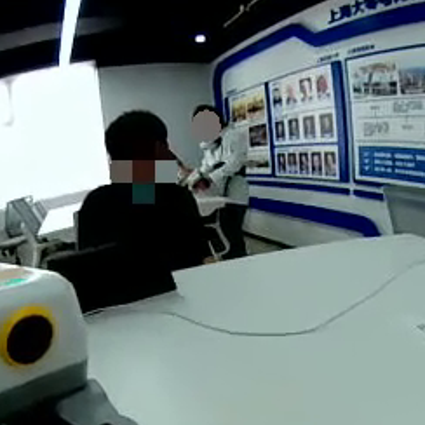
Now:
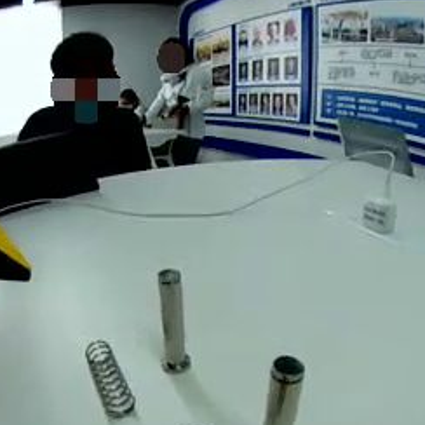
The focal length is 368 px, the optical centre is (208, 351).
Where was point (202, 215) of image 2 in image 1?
[288, 333]
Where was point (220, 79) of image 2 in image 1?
[257, 139]
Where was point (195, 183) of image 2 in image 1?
[268, 287]
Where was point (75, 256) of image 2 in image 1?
[183, 387]
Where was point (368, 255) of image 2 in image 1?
out of view
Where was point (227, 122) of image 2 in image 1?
[268, 183]
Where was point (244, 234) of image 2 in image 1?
[331, 358]
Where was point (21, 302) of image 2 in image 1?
out of view
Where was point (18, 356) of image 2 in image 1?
out of view
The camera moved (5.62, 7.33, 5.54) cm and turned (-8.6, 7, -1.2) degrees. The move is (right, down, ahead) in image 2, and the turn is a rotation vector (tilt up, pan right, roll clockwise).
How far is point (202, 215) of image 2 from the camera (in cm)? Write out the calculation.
Match in image 1: (288, 333)
Lens distortion: too large to triangulate
Depth ≈ 44.0 cm
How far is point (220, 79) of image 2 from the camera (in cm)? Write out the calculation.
Match in image 1: (257, 139)
Lens distortion: too large to triangulate
Depth ≈ 321.4 cm
